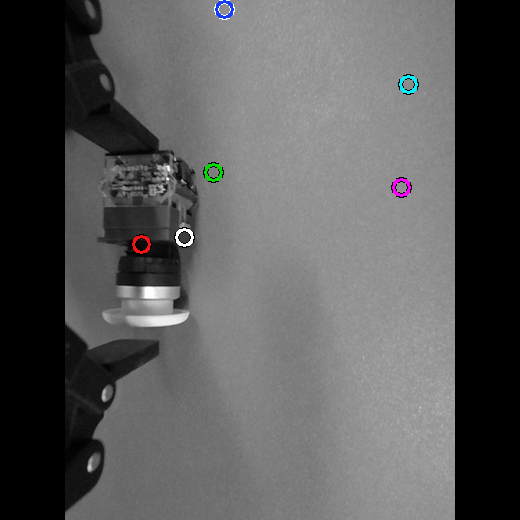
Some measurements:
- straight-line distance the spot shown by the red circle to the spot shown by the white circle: 1.9 cm.
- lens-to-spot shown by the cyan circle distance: 14.5 cm.
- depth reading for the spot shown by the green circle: 15.9 cm.
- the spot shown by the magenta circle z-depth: 14.7 cm.
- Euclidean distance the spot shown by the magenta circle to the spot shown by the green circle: 9.1 cm.
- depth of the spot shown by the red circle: 13.6 cm.
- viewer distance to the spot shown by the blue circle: 15.5 cm.
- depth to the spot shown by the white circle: 14.4 cm.
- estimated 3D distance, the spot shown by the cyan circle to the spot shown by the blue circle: 9.8 cm.
